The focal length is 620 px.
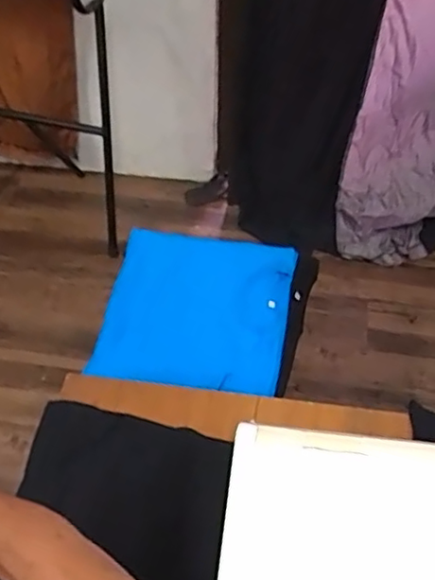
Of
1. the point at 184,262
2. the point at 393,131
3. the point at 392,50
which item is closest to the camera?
the point at 184,262

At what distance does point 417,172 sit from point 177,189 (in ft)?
2.758

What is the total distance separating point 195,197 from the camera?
2.238 metres

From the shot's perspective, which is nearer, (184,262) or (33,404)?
(184,262)

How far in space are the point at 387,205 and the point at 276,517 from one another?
5.535 ft

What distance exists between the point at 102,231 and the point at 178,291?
814mm

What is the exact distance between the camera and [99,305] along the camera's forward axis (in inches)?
73.16

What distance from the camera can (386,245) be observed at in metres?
2.050

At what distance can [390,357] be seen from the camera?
180.6 cm

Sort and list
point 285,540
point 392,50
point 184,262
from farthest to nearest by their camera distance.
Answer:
point 392,50, point 184,262, point 285,540

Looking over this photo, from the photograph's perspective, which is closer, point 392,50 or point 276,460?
point 276,460

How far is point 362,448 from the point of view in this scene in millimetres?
564

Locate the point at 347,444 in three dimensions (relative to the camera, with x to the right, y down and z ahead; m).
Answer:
(0.117, 0.139, 0.565)

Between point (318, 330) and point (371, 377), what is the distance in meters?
0.199

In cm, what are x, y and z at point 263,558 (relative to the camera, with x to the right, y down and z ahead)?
(3.7, 21.6, 50.6)

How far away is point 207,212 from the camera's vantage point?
2.190 m

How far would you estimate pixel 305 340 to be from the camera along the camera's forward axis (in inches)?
71.83

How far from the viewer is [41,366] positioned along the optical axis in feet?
5.628

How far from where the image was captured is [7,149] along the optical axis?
2.147 meters

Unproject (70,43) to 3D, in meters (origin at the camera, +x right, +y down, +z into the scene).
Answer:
(-0.434, -0.727, 1.783)

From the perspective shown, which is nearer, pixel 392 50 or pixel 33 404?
pixel 33 404

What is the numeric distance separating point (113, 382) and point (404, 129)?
1603 mm

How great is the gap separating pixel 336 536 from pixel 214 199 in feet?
5.851
